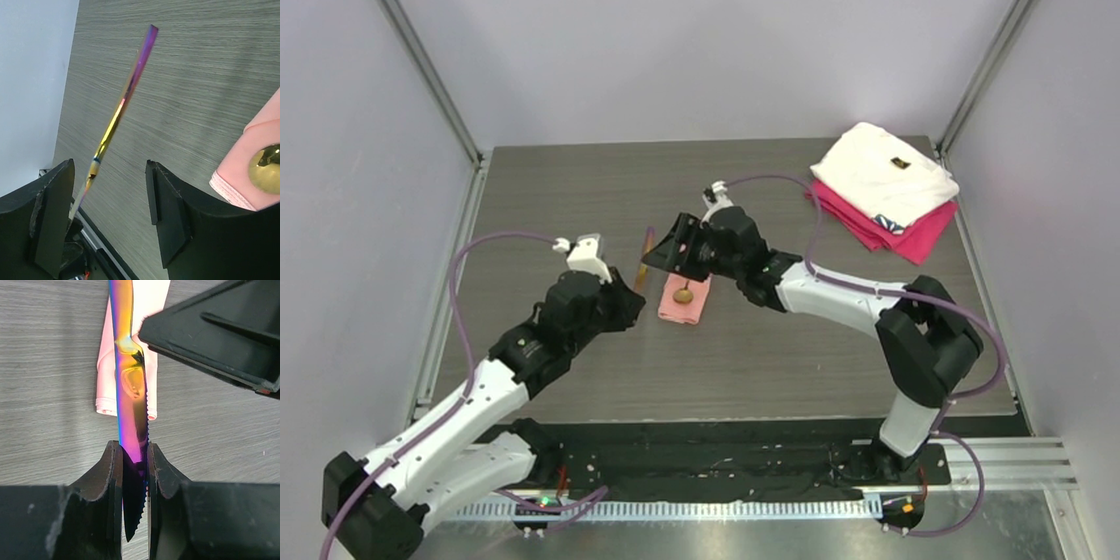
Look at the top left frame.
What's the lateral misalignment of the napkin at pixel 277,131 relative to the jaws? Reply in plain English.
Around 147mm right.
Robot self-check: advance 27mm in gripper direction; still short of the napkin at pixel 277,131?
yes
